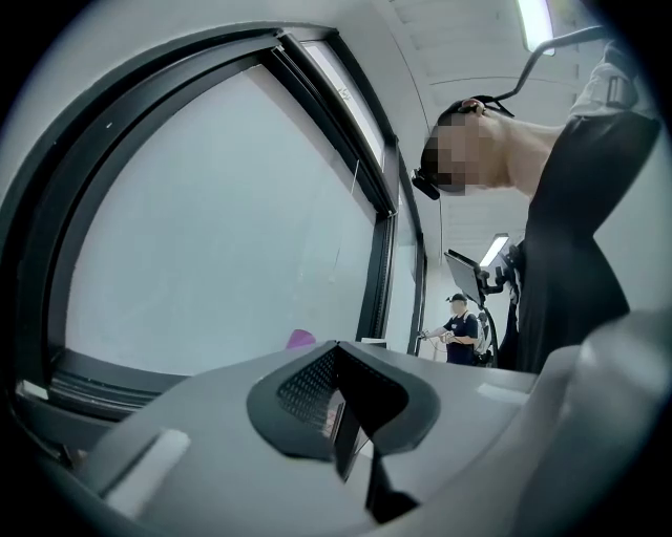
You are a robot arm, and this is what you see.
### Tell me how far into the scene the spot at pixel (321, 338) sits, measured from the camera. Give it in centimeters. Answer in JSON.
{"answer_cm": 49.1}

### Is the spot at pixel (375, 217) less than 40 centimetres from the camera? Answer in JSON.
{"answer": false}

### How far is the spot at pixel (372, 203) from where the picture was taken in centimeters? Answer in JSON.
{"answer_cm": 77.2}

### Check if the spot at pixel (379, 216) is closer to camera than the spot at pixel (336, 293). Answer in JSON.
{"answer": false}

